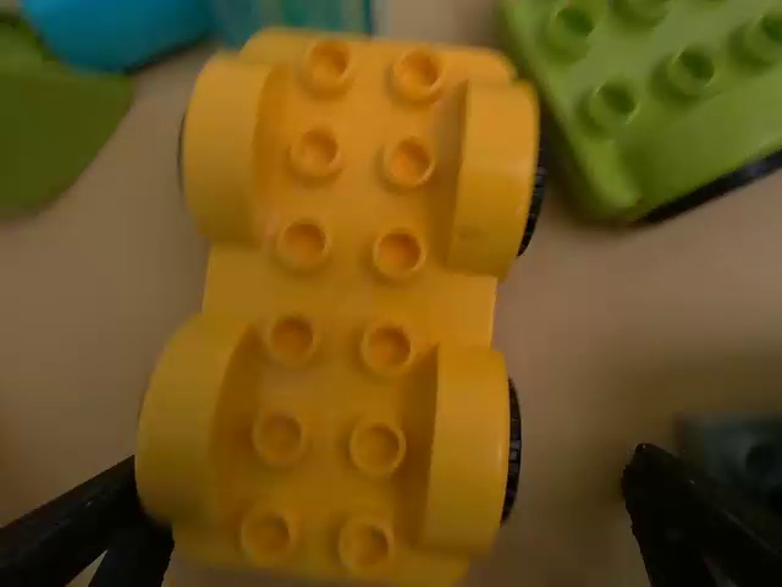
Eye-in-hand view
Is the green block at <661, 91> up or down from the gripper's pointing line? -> up
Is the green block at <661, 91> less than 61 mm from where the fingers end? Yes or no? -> no
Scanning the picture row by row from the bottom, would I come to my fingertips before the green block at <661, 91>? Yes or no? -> yes
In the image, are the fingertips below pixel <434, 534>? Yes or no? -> no
